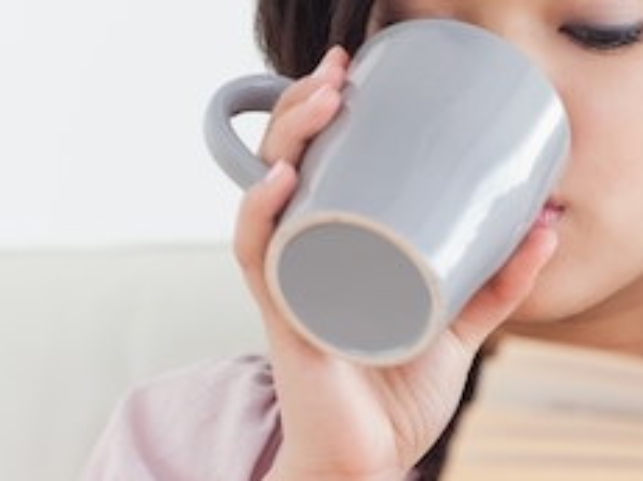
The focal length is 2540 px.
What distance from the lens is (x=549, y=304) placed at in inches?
53.4

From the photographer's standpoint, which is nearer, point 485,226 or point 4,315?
point 485,226

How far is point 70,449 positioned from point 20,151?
1885 millimetres

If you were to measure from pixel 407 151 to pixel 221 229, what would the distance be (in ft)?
7.79

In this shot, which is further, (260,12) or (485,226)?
(260,12)

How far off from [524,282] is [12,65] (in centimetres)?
230

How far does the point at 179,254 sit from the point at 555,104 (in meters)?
0.58

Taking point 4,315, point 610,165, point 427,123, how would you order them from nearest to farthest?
point 427,123 → point 610,165 → point 4,315

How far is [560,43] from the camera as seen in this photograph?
4.37ft

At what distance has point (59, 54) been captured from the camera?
3.47m

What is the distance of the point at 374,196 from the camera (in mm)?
1067

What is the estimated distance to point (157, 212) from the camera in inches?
137

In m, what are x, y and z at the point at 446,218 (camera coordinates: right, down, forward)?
(0.05, -0.01, 1.07)

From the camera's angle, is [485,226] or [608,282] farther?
[608,282]

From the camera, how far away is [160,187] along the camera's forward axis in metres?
3.48

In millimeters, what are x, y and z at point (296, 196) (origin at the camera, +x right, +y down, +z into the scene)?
(-11, -20, 1116)

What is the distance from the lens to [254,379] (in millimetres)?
1520

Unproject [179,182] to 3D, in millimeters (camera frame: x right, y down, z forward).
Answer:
(-194, -80, 3477)

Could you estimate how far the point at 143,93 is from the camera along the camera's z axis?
348 centimetres

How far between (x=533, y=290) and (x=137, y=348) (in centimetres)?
38

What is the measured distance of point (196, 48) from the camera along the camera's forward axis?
137 inches

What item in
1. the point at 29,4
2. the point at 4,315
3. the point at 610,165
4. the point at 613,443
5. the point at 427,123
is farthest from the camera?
the point at 29,4

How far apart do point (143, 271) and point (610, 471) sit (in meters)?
0.86
